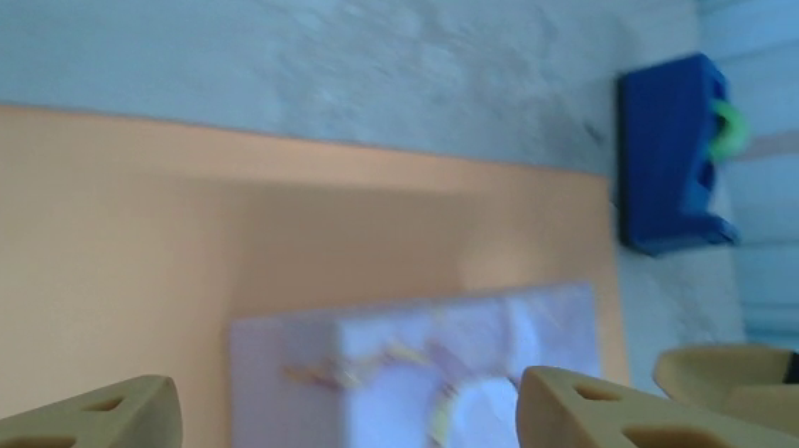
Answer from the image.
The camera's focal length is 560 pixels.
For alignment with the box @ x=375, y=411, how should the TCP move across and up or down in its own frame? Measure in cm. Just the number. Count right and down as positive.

0.9, 5.4

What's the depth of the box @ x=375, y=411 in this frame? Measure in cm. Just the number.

15.8

